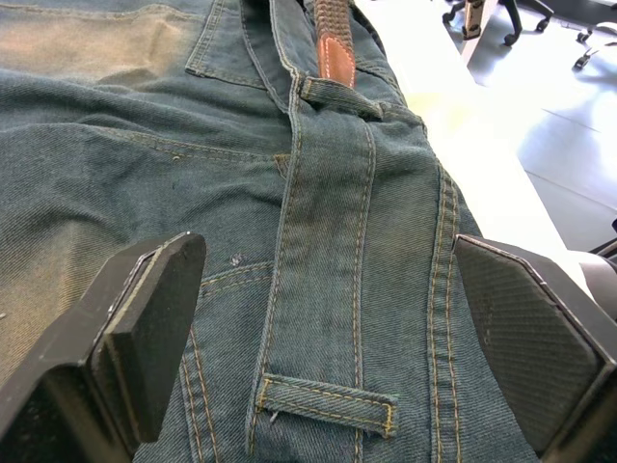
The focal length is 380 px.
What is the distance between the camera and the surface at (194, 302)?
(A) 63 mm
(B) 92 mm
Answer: B
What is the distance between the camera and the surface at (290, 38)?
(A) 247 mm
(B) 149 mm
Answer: A
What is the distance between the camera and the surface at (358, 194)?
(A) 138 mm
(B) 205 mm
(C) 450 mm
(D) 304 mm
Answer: B
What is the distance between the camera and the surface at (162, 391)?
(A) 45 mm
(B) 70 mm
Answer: B
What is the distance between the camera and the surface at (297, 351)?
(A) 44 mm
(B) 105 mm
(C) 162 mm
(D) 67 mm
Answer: C
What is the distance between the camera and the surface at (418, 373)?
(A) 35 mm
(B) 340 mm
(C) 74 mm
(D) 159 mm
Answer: D
